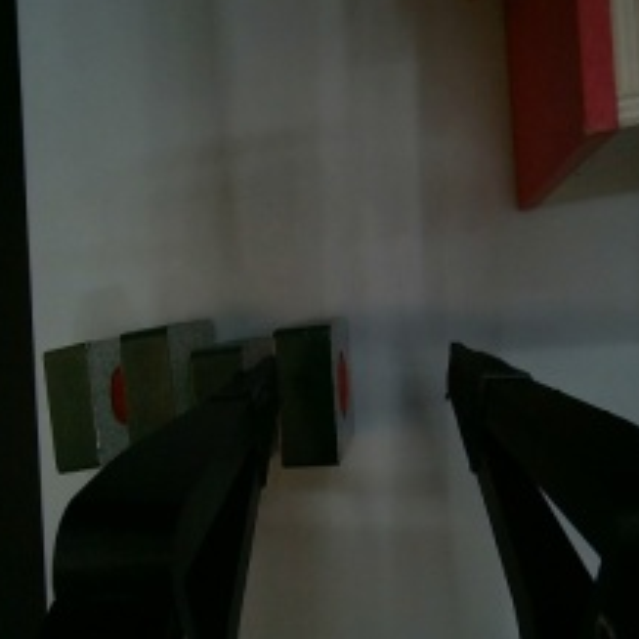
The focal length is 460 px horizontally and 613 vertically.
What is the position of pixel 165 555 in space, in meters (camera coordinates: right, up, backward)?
(-0.024, -0.027, -0.072)

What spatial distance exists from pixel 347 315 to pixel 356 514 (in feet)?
0.21

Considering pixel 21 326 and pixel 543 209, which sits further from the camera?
pixel 21 326

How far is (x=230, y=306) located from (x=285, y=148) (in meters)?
0.06

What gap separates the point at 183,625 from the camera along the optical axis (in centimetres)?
7.7

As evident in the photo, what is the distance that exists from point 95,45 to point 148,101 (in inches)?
1.31

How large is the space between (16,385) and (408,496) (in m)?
0.19

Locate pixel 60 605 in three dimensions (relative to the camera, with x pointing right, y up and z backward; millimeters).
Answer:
(-40, -33, -72)

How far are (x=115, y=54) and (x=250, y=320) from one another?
4.34 inches

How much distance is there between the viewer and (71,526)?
0.07m

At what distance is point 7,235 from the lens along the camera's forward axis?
0.22m

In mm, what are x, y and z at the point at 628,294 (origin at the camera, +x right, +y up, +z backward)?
(116, 7, -166)

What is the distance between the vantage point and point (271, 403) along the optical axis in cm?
14.7

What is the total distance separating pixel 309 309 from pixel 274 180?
4.4 centimetres

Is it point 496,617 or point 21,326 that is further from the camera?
point 21,326

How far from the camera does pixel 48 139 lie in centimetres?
21.7

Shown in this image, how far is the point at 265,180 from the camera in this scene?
0.20 meters

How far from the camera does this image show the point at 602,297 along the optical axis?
6.62 inches

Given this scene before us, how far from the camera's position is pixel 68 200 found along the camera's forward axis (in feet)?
0.71

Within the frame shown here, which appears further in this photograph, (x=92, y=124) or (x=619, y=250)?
(x=92, y=124)

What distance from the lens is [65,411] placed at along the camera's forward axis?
176mm
